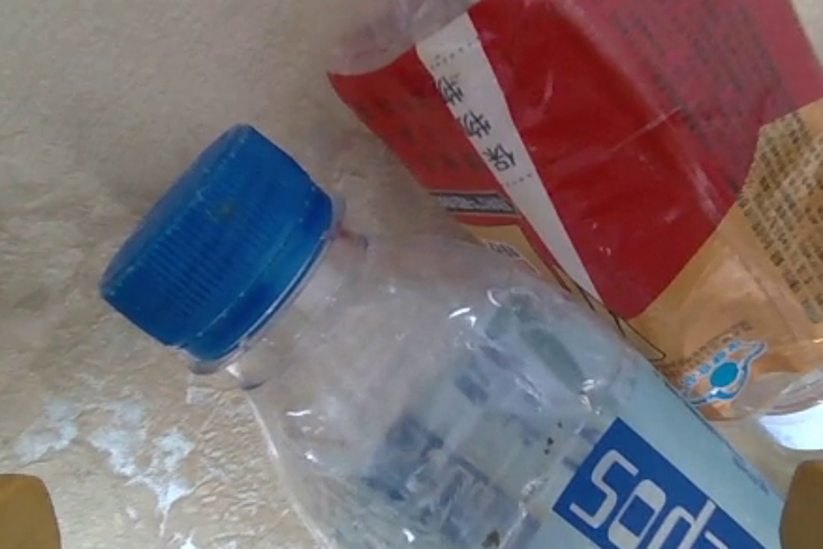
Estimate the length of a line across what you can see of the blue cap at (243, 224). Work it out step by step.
Actual span ≈ 3.0 cm
Edges: (150, 334), (296, 164)
Span in the image = √((296 − 150)² + (334 − 164)²) = 224 px
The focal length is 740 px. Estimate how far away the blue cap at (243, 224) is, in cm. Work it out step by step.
Distance = focal length × actual span ÷ span in the image = 740 × 3.0 ÷ 224 = 9.9 cm
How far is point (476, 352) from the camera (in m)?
0.102
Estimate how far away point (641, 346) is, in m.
0.117
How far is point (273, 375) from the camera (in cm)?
10.6
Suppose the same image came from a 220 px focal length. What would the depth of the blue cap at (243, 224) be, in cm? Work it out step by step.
Distance = focal length × actual span ÷ span in the image = 220 × 3.0 ÷ 224 = 2.9 cm
